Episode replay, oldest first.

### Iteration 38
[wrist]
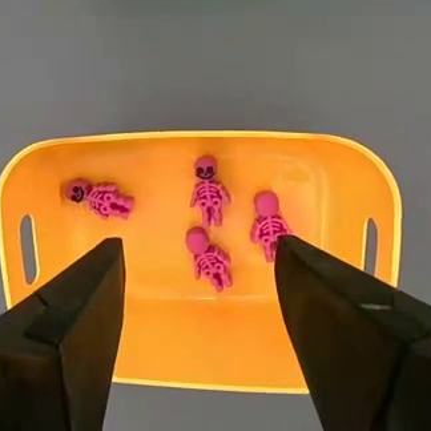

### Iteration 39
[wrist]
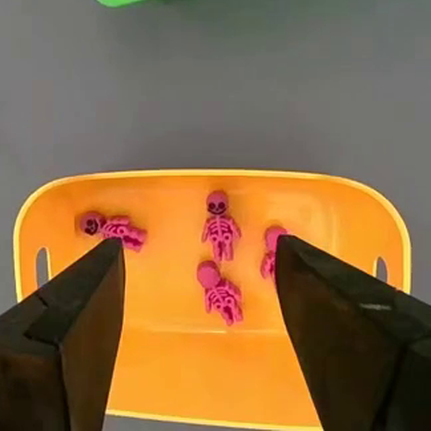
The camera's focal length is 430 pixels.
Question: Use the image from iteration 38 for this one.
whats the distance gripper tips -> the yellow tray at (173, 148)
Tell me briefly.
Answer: Around 0.110 metres, I'd say.

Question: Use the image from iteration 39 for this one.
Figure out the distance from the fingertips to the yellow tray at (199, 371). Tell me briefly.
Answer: About 0.120 metres straight-line.

